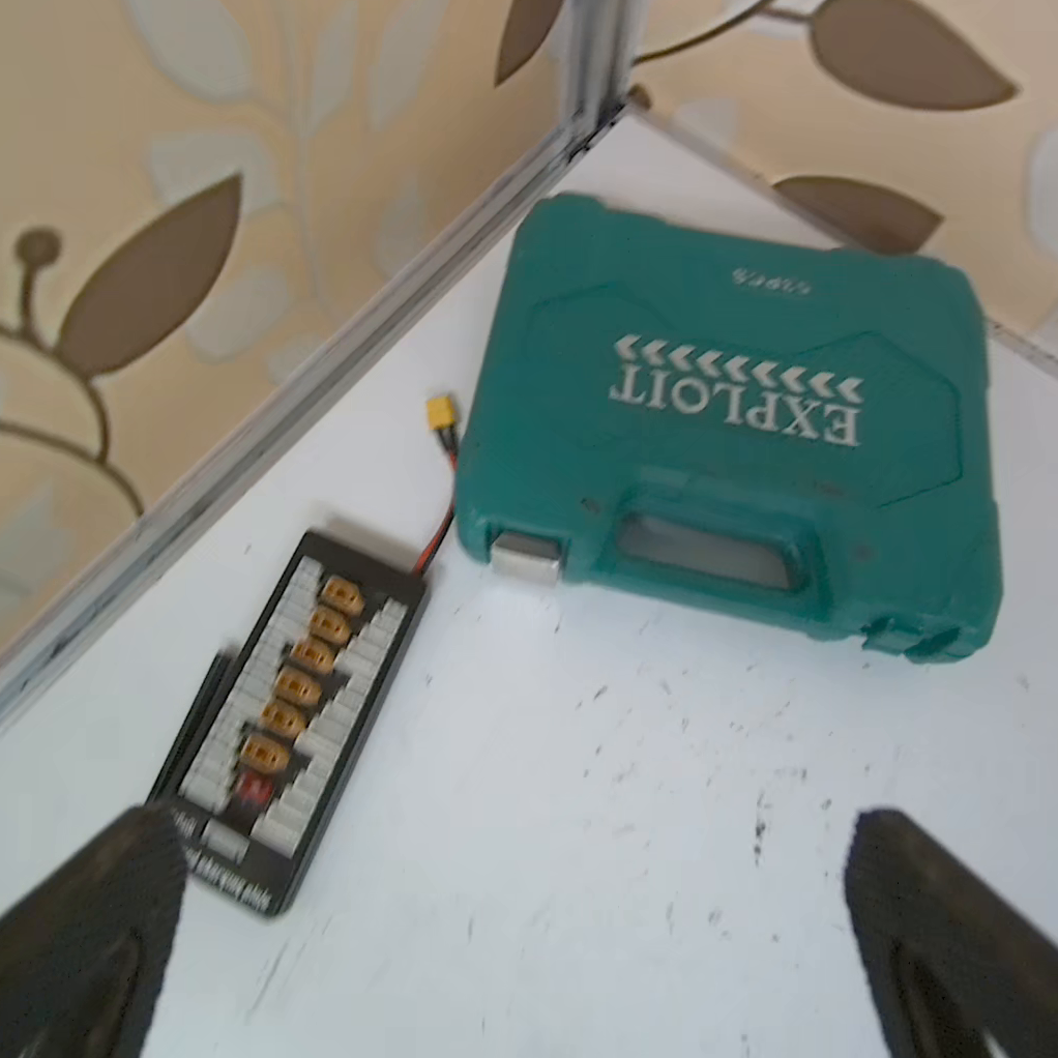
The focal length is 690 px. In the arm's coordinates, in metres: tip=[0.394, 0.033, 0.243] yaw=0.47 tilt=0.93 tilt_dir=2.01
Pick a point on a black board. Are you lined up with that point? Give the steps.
Black board: at (296, 693)
Going straight down, the gripper lands at: (493, 830)
Offset right in the picture ≈ -0.088 m
Offset up in the picture ≈ 0.052 m
Picture right, in the arm's axes = (cos(yaw), sin(yaw)) = (cos(0.47), sin(0.47)) = (0.892, 0.453)
Picture up, in the arm's axes = (-sin(yaw), cos(yaw)) = (-0.453, 0.892)
Move = offset right × picture right + offset up × picture up = -0.088 × (0.892, 0.453) + 0.052 × (-0.453, 0.892) = (-0.102, 0.007) m
New position = tip + move = (0.394, 0.033) + (-0.102, 0.007) = (0.292, 0.040) m
Distance to move = √((-0.102)² + 0.007²) = 0.102 m
Lined up (within 0.02 m)? 0.102 ≥ 0.02, so no
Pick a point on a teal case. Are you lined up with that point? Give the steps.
Teal case: at (729, 413)
Going straight down, the gripper lands at: (493, 830)
Offset right in the picture ≈ 0.108 m
Offset up in the picture ≈ 0.163 m
Picture right, in the arm's axes = (cos(yaw), sin(yaw)) = (cos(0.47), sin(0.47)) = (0.892, 0.453)
Picture up, in the arm's axes = (-sin(yaw), cos(yaw)) = (-0.453, 0.892)
Move = offset right × picture right + offset up × picture up = 0.108 × (0.892, 0.453) + 0.163 × (-0.453, 0.892) = (0.022, 0.194) m
New position = tip + move = (0.394, 0.033) + (0.022, 0.194) = (0.416, 0.227) m
Distance to move = √(0.022² + 0.194²) = 0.195 m
Lined up (within 0.02 m)? 0.195 ≥ 0.02, so no
